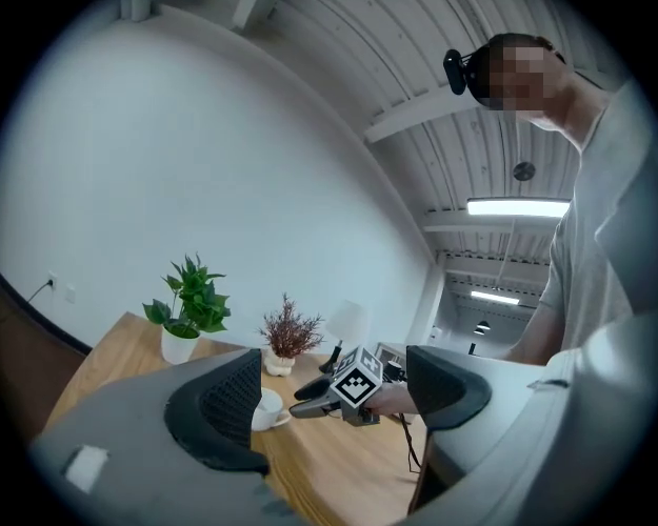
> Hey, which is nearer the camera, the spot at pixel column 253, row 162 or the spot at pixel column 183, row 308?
The spot at pixel column 183, row 308 is nearer the lens.
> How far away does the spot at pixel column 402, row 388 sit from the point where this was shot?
The spot at pixel column 402, row 388 sits about 24.0 centimeters away.
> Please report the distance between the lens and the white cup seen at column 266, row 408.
31.2 centimeters or so.
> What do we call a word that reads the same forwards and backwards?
A word that reads the same in both directions is called a palindrome.
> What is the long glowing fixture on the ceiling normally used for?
It is used to light up the room.
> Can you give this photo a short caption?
Working at a wooden table with handheld grippers
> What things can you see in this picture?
I can see a wooden table, a green potted plant, a reddish plant in a white pot, a lamp, a white cup, gripper jaws, a black-and-white patterned marker cube and a person wearing a head-mounted device.
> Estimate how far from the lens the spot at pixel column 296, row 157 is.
Around 120.4 centimeters.
